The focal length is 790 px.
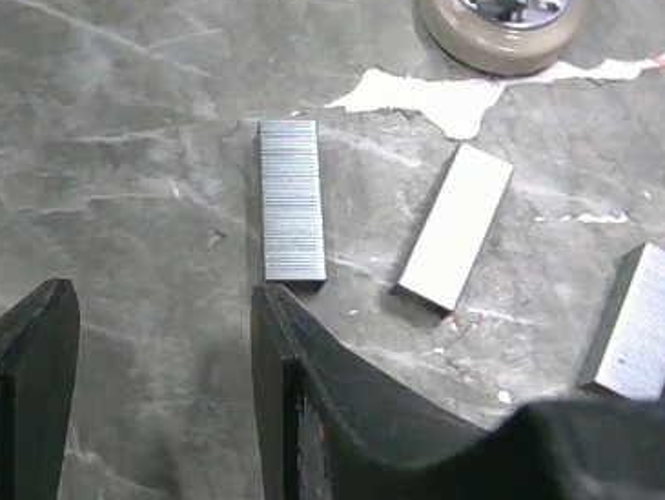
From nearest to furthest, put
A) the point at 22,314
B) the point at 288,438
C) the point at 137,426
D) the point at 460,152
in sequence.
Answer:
the point at 288,438 → the point at 22,314 → the point at 137,426 → the point at 460,152

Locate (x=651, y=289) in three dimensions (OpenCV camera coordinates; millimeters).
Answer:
(63, 7, 172)

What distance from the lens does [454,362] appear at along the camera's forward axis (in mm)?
167

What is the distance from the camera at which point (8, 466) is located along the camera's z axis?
9.2 cm

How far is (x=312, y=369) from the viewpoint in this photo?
98 millimetres

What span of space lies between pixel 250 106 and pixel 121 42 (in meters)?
0.034

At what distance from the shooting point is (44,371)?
0.114m

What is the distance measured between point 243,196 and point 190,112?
23 mm

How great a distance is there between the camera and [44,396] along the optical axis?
0.114 meters

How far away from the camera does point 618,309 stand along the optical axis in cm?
17.1

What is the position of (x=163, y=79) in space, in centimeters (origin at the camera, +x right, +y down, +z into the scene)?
(-3.9, -3.9, 17.6)

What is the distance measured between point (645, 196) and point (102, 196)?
0.390 ft

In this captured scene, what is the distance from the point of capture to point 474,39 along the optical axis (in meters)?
0.184

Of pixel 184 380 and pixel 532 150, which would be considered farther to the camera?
pixel 532 150

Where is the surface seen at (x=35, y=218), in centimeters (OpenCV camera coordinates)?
(-6.3, -0.7, 16.0)

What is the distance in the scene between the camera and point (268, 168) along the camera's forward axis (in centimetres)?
16.8

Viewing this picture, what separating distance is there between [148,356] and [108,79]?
0.212ft

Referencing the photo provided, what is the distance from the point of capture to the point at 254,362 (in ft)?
0.487

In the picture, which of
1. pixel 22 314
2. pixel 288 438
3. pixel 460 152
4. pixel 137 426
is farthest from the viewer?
pixel 460 152

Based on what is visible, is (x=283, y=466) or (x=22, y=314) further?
(x=22, y=314)

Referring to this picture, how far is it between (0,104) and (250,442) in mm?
92

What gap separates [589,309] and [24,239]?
4.67 inches

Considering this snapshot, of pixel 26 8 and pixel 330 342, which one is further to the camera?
pixel 26 8
